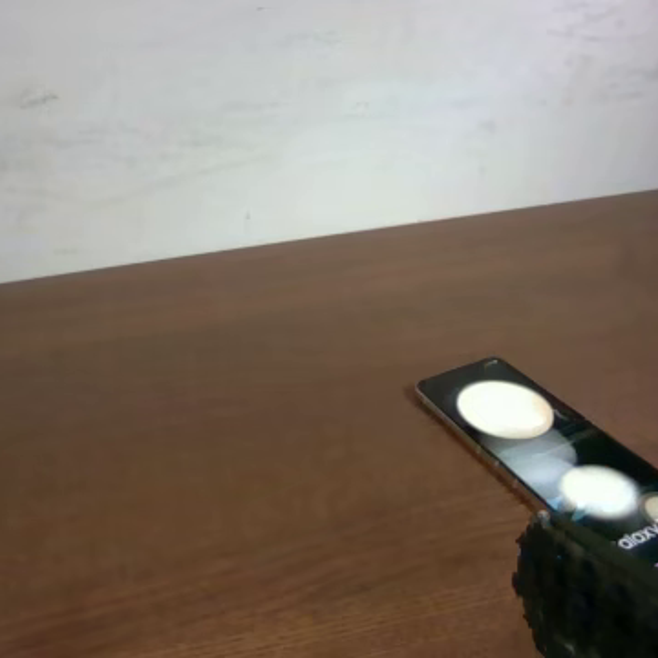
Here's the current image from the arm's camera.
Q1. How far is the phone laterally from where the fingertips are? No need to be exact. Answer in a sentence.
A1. Measured sideways from the fingers, the position of the phone is 7 inches to the right.

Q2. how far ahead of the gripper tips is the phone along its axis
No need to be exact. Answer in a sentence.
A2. The approach depth from the fingertips to the phone is about 8 inches.

